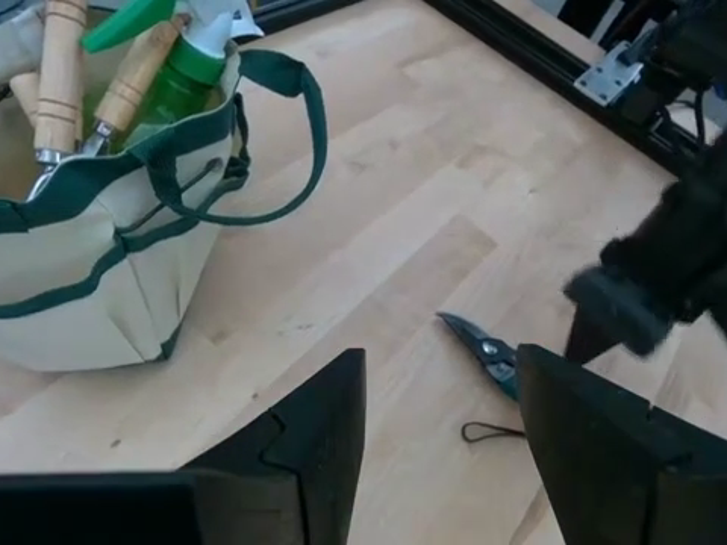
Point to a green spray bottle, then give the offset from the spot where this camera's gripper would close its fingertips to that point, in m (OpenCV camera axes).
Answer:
(184, 68), offset (-0.120, -0.138, 0.182)

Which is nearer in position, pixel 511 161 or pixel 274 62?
pixel 274 62

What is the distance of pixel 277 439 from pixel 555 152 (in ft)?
1.859

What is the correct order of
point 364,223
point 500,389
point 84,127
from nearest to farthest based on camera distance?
point 84,127 → point 500,389 → point 364,223

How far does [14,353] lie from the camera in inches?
10.56

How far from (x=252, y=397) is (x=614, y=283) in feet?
0.771

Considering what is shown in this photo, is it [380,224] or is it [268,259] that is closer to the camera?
[268,259]

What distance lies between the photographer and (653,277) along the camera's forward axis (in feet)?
0.811

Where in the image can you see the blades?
(486, 351)

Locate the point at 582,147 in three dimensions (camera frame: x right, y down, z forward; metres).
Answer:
(0.262, -0.150, 0.573)

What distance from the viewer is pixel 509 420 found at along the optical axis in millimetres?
361

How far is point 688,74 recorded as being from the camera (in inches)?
21.16

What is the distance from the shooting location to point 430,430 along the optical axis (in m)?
0.345

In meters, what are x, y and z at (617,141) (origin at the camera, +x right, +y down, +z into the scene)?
(0.317, -0.164, 0.595)

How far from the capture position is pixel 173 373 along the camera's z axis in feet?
1.088

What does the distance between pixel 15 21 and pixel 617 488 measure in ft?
1.096

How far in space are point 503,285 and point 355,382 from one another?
0.366m

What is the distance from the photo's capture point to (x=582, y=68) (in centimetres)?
64.2

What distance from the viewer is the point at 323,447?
2.70 inches
